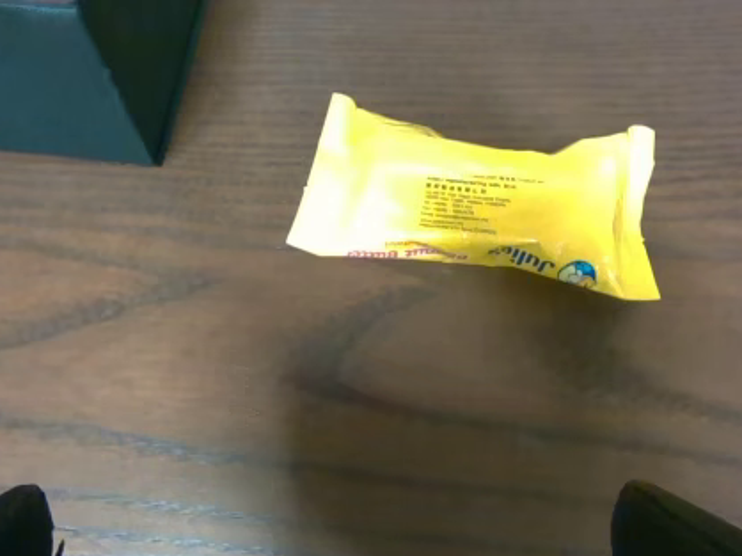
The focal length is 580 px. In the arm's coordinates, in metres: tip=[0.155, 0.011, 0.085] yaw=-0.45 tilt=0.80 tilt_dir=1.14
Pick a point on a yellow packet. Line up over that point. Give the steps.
Yellow packet: at (418, 196)
Going straight down, the gripper lands at: (331, 534)
Error right in the image ≈ 0.031 m
Error up in the image ≈ 0.111 m
Image right, in the arm's axes = (cos(yaw), sin(yaw)) = (cos(-0.45), sin(-0.45)) = (0.900, -0.435)
Image up, in the arm's axes = (-sin(yaw), cos(yaw)) = (0.435, 0.900)
Move = error right × image right + error up × image up = 0.031 × (0.900, -0.435) + 0.111 × (0.435, 0.900) = (0.076, 0.086) m
New position = tip + move = (0.155, 0.011) + (0.076, 0.086) = (0.231, 0.097) m
Distance to move = √(0.076² + 0.086²) = 0.115 m
Already lined up (within 0.02 m)? 0.115 ≥ 0.02, so no
